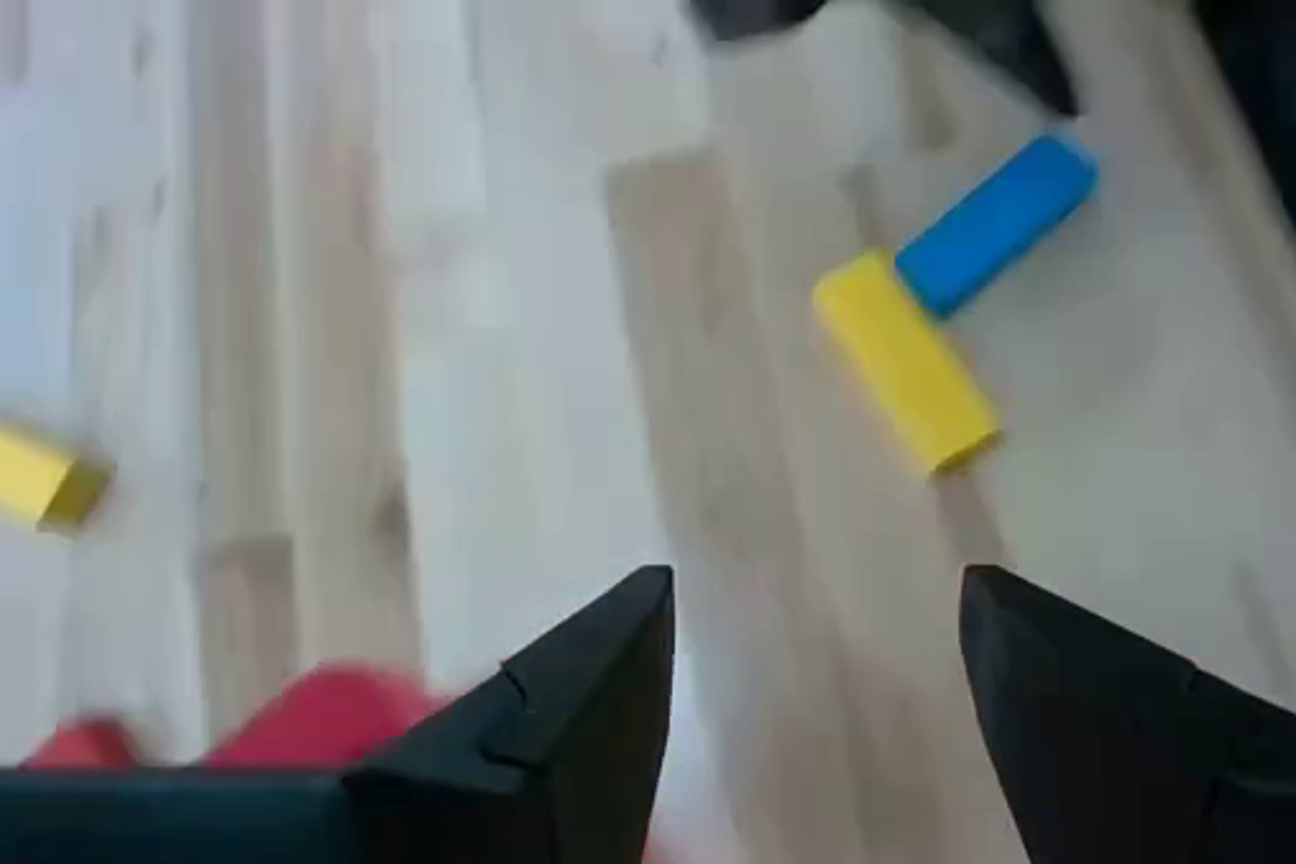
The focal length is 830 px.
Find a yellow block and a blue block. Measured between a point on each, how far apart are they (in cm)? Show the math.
Yellow block: at (911, 366), depth: about 26.8 cm
Blue block: at (1041, 182), depth: about 28.0 cm
Difference in the image plane: about 8.0 cm
Depth difference = 28.0 - 26.8 = 1.2 cm
Distance = sqrt(difference in the image plane^2 + depth difference^2) = sqrt(8.0^2 + 1.2^2) = 8.1 cm
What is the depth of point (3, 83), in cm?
35.9
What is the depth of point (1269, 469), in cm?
26.2
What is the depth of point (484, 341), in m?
0.303
